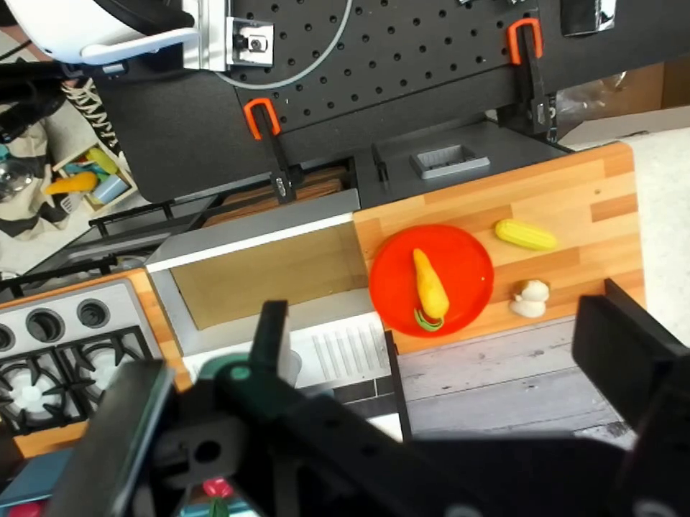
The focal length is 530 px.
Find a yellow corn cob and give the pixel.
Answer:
(525, 235)

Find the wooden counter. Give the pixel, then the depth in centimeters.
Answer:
[574,209], 76.3 centimeters

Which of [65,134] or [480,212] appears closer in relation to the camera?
[480,212]

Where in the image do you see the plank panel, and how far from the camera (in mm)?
[510,380], 732 mm

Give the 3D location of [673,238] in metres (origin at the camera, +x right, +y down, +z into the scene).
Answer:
(0.839, -0.052, 1.350)

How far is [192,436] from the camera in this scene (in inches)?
4.35

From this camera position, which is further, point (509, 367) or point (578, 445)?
point (509, 367)

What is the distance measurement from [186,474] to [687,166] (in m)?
1.483

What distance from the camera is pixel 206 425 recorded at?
11.0 cm

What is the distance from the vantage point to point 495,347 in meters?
0.806

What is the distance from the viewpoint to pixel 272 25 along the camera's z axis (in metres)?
0.700

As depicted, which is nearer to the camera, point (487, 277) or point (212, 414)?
point (212, 414)

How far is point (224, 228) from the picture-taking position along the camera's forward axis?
0.930 metres

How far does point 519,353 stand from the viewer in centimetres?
77.6

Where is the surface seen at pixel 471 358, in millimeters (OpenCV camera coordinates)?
(191, 152, 799)

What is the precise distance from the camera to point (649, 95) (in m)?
1.123

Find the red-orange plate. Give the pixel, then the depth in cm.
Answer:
[392, 279], 78.9 cm

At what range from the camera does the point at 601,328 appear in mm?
146

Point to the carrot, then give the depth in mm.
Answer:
(429,283), 752 mm

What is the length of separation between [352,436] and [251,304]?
0.859 m

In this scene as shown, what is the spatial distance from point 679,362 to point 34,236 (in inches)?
64.02

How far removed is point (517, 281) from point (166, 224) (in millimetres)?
784
